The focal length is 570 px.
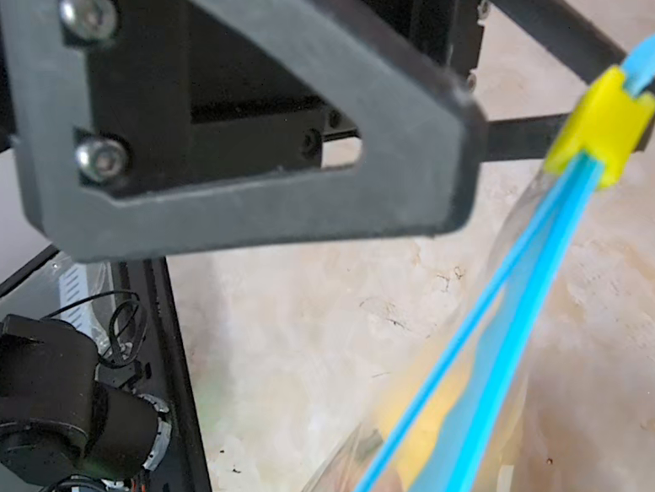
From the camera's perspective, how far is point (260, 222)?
8.9cm

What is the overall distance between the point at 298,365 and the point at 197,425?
0.335 feet

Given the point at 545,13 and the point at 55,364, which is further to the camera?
the point at 55,364

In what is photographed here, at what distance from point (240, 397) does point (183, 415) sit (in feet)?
0.182

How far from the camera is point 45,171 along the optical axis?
0.106m

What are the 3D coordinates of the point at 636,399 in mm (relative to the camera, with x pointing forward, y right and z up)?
(309, 183, -85)

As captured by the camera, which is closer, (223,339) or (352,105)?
(352,105)

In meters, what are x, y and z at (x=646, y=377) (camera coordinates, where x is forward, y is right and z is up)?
(0.311, 0.191, -0.073)

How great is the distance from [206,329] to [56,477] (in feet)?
0.512

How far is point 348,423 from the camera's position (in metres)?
0.408

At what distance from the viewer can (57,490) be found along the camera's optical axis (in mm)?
518

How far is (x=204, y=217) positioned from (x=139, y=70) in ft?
0.086

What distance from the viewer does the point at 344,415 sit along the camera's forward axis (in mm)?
412

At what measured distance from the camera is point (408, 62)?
7.1 centimetres

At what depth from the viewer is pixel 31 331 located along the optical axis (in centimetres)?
40.6

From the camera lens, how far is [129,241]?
103mm

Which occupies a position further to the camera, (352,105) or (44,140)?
(44,140)
